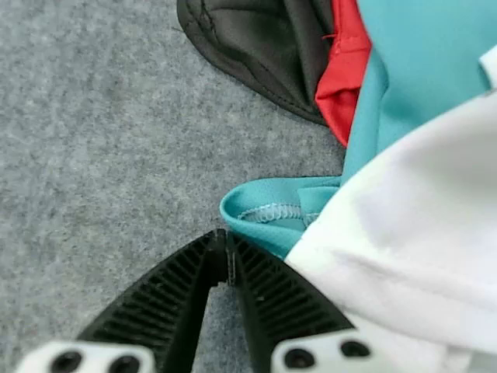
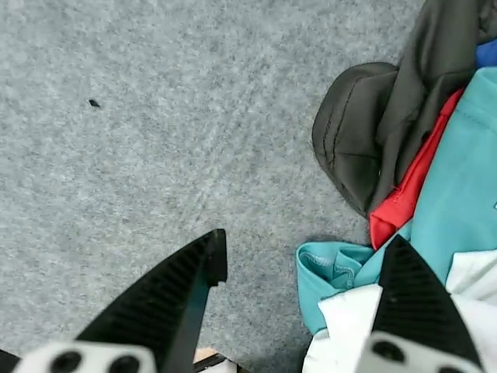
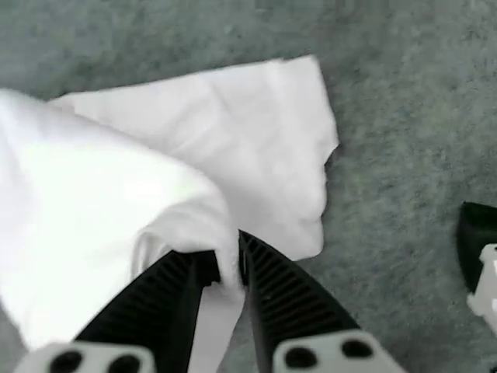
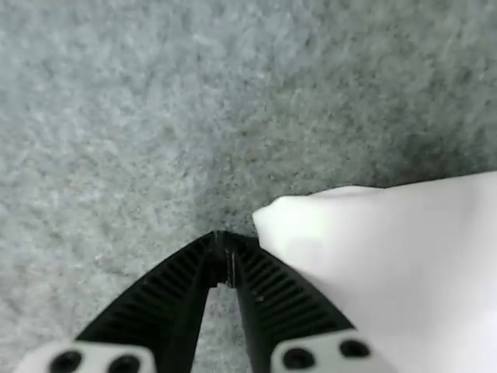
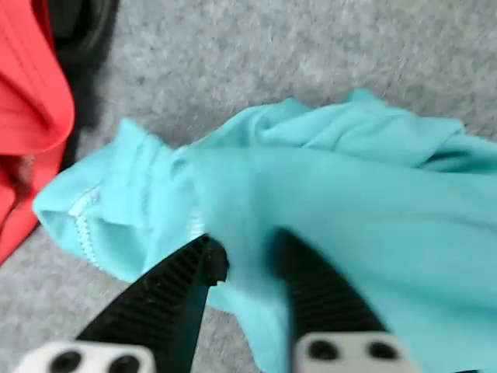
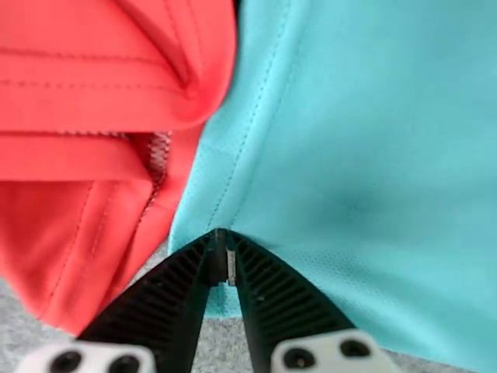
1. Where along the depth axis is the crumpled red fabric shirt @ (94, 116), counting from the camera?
roughly 8.4cm
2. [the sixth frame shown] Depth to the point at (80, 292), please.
roughly 11.2cm
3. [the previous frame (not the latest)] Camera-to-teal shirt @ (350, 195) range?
roughly 14.0cm
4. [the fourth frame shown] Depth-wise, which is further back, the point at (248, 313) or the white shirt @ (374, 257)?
the white shirt @ (374, 257)
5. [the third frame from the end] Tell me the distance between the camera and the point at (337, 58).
roughly 9.6cm
